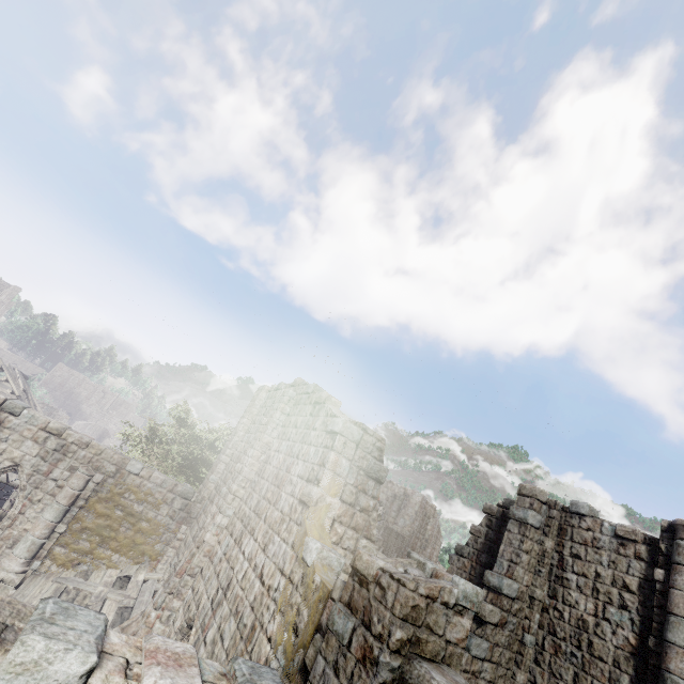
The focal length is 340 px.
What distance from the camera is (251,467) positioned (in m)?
12.6

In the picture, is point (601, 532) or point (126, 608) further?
point (126, 608)

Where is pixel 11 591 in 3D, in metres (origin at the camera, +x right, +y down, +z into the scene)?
(-11.64, 8.78, 12.04)

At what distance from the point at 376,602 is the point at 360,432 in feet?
16.3

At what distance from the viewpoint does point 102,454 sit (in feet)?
48.4

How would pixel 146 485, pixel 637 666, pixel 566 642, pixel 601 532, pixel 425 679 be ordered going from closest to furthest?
pixel 425 679, pixel 637 666, pixel 566 642, pixel 601 532, pixel 146 485

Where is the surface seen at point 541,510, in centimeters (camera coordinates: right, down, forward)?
(729, 616, 1252)

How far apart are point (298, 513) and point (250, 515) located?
123 inches

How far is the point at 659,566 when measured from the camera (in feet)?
31.2

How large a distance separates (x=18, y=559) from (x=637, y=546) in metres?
21.0

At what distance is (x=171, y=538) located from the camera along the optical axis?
15414mm

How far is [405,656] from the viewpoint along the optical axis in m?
4.14

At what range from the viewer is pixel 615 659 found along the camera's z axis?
935 centimetres

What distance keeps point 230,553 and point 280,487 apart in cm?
252

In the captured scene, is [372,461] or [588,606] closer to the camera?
[372,461]

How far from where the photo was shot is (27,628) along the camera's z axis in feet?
9.98

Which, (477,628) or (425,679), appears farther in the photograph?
(477,628)

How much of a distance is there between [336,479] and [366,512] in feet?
5.12

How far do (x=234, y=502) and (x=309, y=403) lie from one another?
14.3 feet

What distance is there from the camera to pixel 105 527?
14.4m

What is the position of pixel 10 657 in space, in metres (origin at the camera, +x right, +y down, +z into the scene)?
(-2.76, 2.62, 2.84)

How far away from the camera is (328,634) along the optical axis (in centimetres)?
496

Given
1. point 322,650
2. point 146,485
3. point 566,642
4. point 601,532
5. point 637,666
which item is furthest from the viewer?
point 146,485
